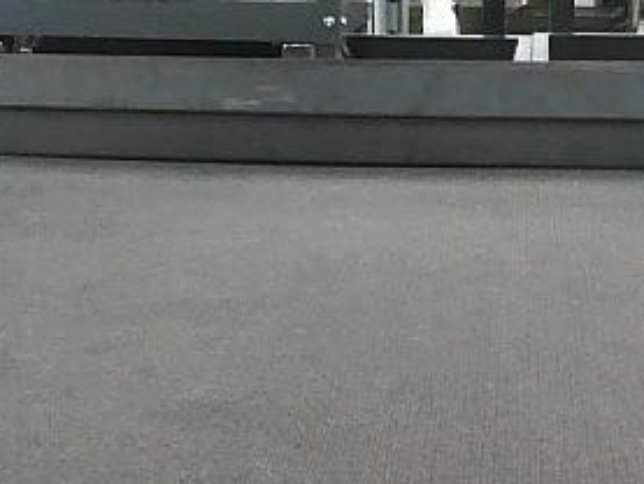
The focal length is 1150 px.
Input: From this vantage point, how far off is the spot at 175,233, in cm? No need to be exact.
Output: The depth is 76 cm.
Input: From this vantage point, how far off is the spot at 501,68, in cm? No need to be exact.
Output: The depth is 87 cm.
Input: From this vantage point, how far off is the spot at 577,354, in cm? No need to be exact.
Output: The depth is 55 cm.
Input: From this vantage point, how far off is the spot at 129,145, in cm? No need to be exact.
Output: The depth is 95 cm.
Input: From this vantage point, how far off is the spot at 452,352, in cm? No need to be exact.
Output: The depth is 56 cm.
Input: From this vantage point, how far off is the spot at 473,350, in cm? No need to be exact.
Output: The depth is 56 cm.
